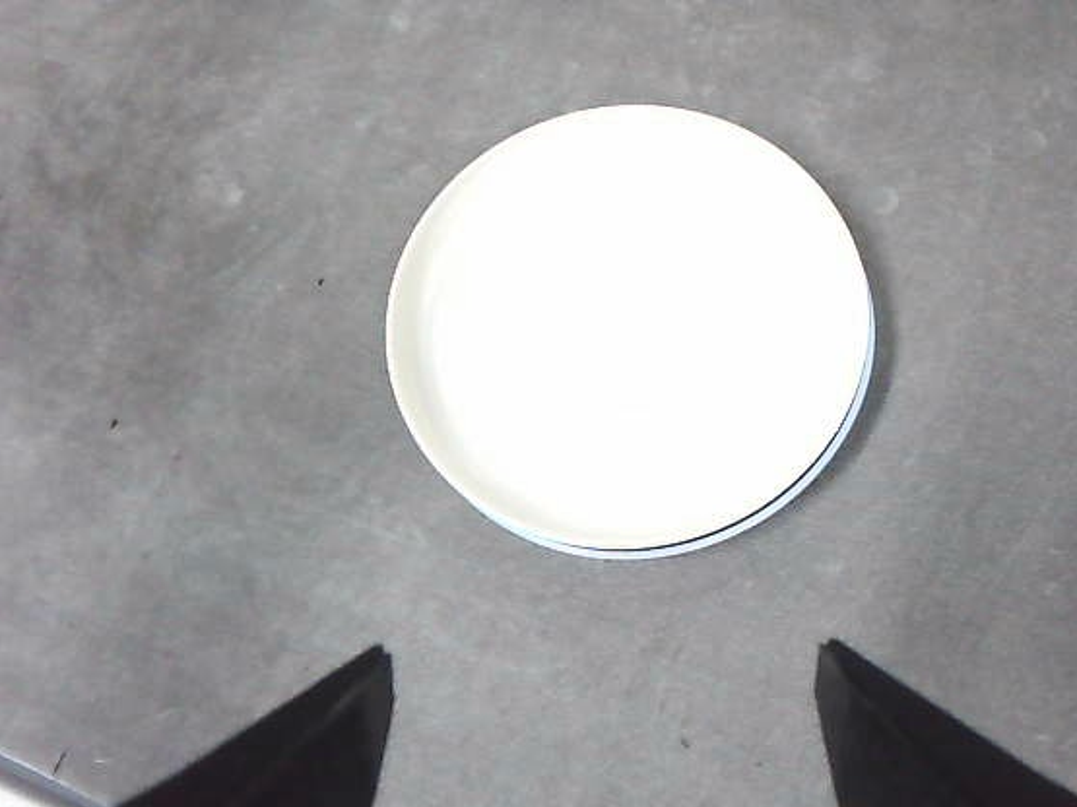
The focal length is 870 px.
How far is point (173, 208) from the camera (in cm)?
46.8
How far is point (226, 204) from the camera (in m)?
0.46
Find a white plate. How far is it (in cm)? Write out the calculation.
Position in the image: (629, 321)
Endpoints: (415, 439), (843, 225)
Span in the image = sqrt((843 - 415)^2 + (439 - 225)^2) = 479 px
Physical span ≈ 20.4 cm
Distance = focal length * physical span / span in the image = 870 * 20.4 / 479 = 37.1 cm
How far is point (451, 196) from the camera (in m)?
0.42
